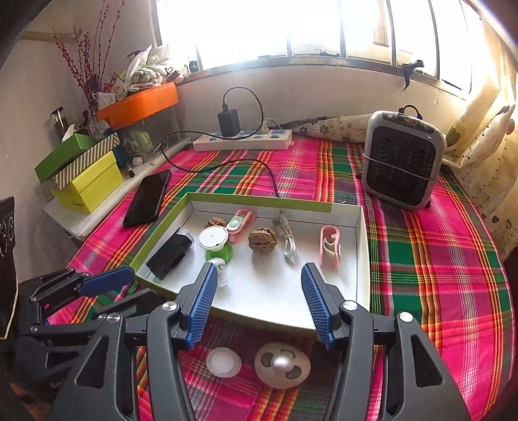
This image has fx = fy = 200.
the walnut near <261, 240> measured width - 3 cm
